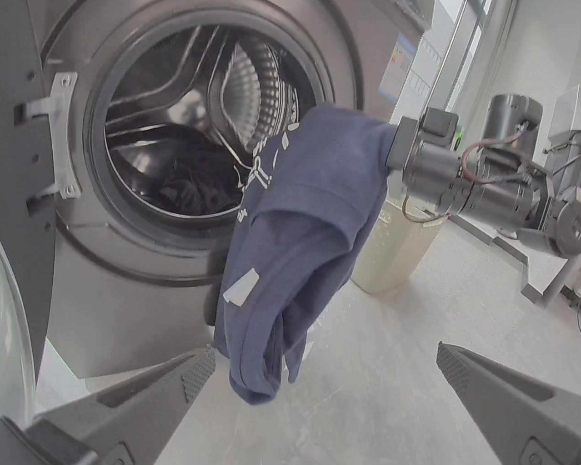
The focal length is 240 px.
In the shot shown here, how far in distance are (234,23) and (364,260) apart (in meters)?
0.77

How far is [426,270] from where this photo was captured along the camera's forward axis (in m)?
1.09

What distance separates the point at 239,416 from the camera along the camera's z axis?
402 millimetres

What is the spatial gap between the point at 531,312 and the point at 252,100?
1.84 m

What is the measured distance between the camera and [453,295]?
3.151 ft

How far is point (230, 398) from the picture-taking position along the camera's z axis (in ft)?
1.41

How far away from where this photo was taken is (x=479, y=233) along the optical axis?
190.8 cm

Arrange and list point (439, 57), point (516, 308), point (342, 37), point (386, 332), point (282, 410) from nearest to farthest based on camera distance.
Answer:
point (342, 37), point (282, 410), point (386, 332), point (516, 308), point (439, 57)

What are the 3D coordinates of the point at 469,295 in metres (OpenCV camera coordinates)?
(0.922, 0.332, 0.991)

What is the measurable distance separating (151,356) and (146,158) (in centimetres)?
41.7

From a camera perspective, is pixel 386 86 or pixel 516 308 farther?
pixel 516 308

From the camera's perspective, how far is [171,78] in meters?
0.41

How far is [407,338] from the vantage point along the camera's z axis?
0.68 metres

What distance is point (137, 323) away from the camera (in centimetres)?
35.2

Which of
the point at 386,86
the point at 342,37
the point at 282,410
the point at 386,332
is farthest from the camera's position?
the point at 386,332

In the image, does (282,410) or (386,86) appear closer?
(386,86)

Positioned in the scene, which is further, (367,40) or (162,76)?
(162,76)

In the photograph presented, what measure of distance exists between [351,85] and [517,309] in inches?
61.78

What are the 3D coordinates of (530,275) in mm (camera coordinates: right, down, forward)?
(1823, 338, 1235)

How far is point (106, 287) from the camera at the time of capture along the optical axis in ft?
0.95

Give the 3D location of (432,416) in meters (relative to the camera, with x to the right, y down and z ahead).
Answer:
(0.353, 0.485, 0.447)

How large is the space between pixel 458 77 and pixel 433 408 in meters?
2.34

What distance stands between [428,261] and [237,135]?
3.930ft
